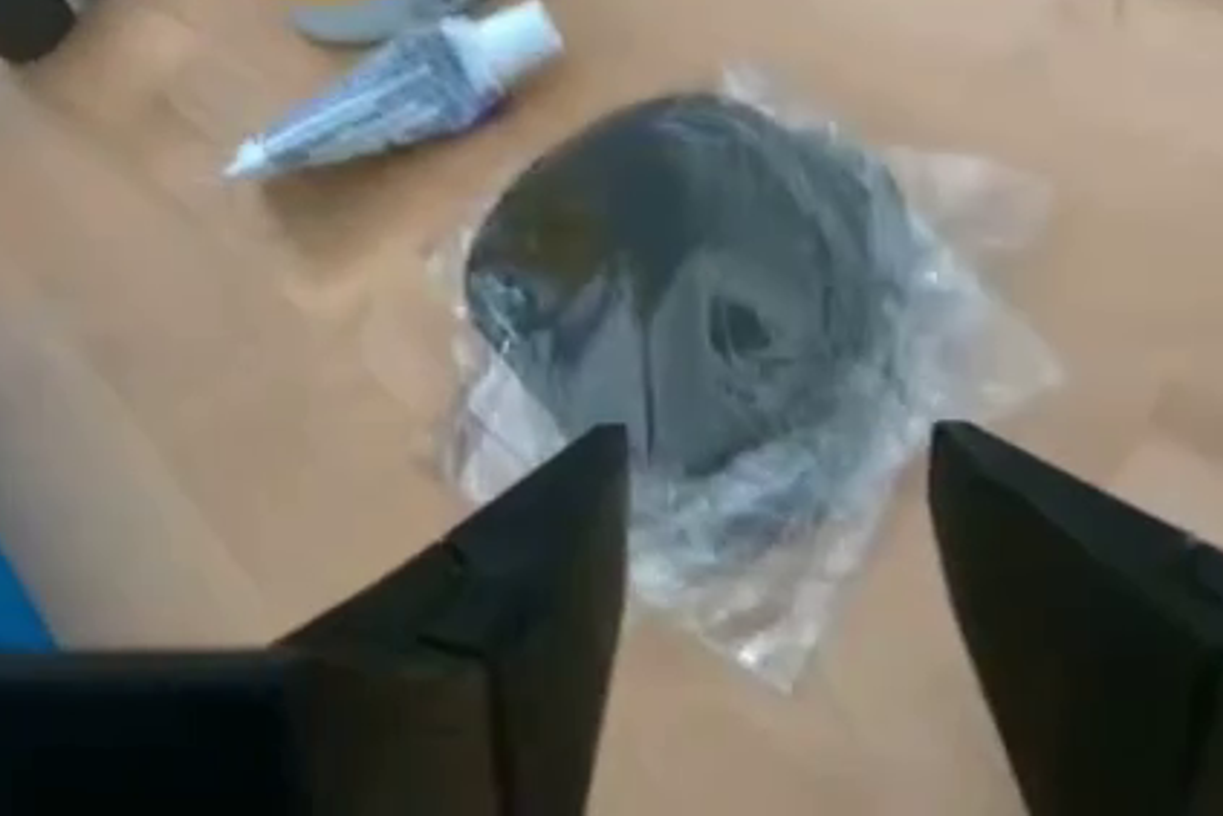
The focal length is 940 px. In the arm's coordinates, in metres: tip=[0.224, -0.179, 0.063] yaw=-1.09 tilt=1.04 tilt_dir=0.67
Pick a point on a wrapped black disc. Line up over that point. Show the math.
Wrapped black disc: pixel (698, 340)
Where the gripper would land: (865, 640)
Gap right in the image ≈ -0.024 m
Gap up in the image ≈ 0.055 m
Image right, in the arm's axes = (cos(yaw), sin(yaw)) = (cos(-1.09), sin(-1.09)) = (0.462, -0.887)
Image up, in the arm's axes = (-sin(yaw), cos(yaw)) = (0.887, 0.462)
Move = gap right * image right + gap up * image up = -0.024 * (0.462, -0.887) + 0.055 * (0.887, 0.462) = (0.038, 0.047) m
New position = tip + move = (0.224, -0.179) + (0.038, 0.047) = (0.262, -0.132) m
Length of the move = sqrt(0.038^2 + 0.047^2) = 0.060 m
Lined up before the move (within 0.02 m)? 0.060 >= 0.02, so no
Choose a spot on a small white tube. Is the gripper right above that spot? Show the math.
Small white tube: pixel (383, 102)
Where the gripper would land: (865, 640)
Gap right in the image ≈ -0.108 m
Gap up in the image ≈ 0.142 m
Image right, in the arm's axes = (cos(yaw), sin(yaw)) = (cos(-1.09), sin(-1.09)) = (0.462, -0.887)
Image up, in the arm's axes = (-sin(yaw), cos(yaw)) = (0.887, 0.462)
Move = gap right * image right + gap up * image up = -0.108 * (0.462, -0.887) + 0.142 * (0.887, 0.462) = (0.076, 0.161) m
New position = tip + move = (0.224, -0.179) + (0.076, 0.161) = (0.300, -0.018) m
Length of the move = sqrt(0.076^2 + 0.161^2) = 0.178 m
Lined up (within 0.02 m)? 0.178 >= 0.02, so no
